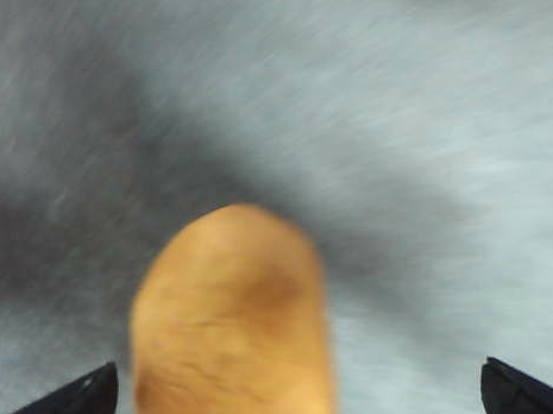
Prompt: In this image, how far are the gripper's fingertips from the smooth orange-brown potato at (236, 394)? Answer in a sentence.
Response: From the fingertips, the distance to the smooth orange-brown potato at (236, 394) comes to 16 millimetres.

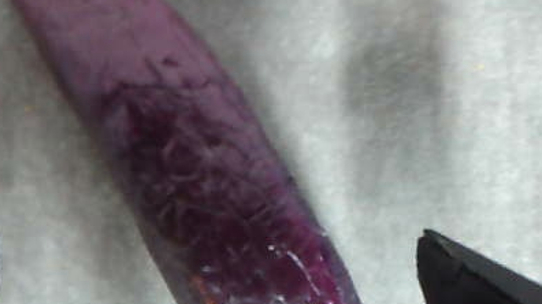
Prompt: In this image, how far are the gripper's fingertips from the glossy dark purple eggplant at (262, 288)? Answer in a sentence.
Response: From the fingertips, the distance to the glossy dark purple eggplant at (262, 288) comes to 15 millimetres.

